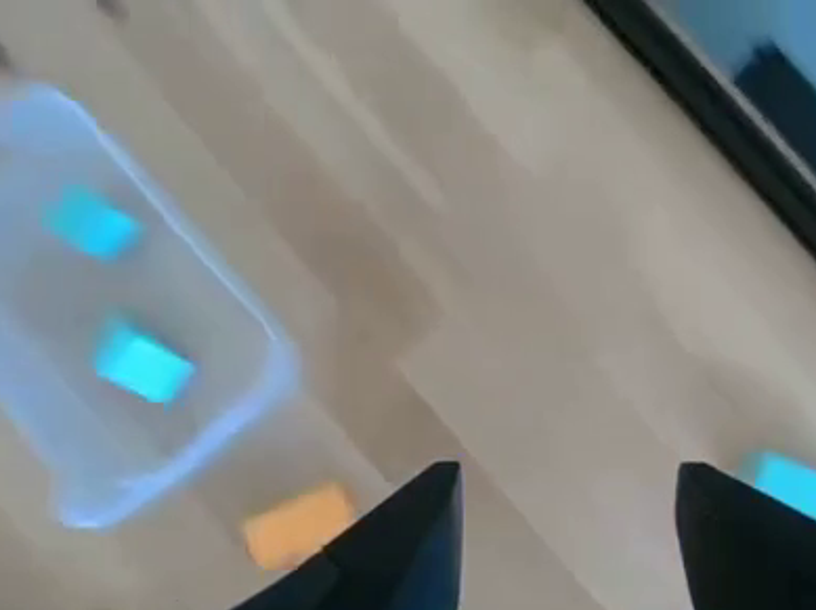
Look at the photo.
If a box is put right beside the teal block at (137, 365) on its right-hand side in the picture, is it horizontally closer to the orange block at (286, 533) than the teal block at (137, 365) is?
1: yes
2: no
1
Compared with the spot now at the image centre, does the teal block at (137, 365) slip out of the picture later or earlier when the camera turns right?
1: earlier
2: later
1
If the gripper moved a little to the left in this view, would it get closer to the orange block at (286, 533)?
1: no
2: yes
2
